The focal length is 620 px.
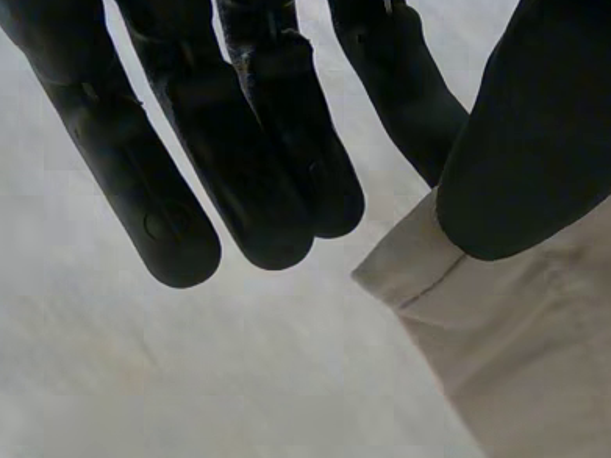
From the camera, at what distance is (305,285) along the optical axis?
62.2 centimetres

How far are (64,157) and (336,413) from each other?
1.530 ft

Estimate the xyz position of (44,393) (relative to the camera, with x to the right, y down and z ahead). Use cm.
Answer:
(-26.3, 16.7, 62.4)

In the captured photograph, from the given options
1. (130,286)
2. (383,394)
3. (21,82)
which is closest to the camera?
(383,394)

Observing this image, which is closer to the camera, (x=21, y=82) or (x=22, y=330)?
(x=22, y=330)

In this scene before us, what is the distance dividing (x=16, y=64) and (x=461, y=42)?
1.939ft

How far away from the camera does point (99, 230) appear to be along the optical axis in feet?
2.328

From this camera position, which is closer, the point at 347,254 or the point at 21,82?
the point at 347,254

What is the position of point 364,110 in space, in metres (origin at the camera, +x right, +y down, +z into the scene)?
(0.070, -0.137, 0.723)

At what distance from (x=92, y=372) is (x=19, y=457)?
0.338ft

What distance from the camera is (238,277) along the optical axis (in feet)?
2.110

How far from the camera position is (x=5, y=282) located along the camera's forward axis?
2.297 feet

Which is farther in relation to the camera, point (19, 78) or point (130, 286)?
point (19, 78)

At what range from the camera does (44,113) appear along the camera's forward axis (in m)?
0.816

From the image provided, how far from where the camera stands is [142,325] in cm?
63.9

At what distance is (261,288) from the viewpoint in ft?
2.071

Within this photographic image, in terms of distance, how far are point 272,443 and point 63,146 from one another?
0.461 m

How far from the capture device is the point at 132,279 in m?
0.669

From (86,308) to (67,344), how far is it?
42mm

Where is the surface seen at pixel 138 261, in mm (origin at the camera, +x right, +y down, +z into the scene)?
(-181, 37, 678)

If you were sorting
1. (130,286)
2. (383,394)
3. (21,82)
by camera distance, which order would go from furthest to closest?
(21,82) → (130,286) → (383,394)

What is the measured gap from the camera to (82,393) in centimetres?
61.6

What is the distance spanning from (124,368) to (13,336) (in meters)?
0.138
